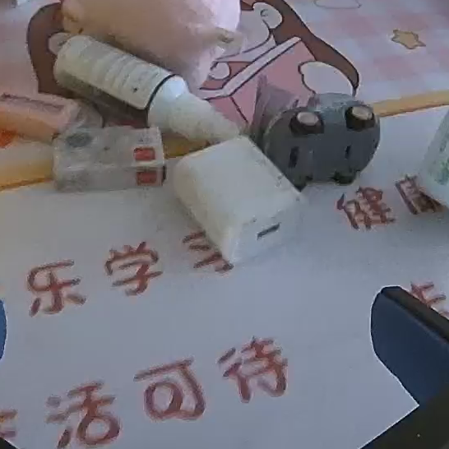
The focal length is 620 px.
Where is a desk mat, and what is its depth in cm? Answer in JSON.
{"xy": [190, 321], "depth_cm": 25.5}
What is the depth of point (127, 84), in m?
0.33
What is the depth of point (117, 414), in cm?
22.2
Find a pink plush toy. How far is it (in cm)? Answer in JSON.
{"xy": [157, 9], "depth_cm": 33.3}
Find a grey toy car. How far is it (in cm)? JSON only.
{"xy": [326, 141], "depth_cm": 30.0}
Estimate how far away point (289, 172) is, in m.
0.31
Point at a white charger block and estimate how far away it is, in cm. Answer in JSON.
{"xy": [239, 198], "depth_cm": 27.5}
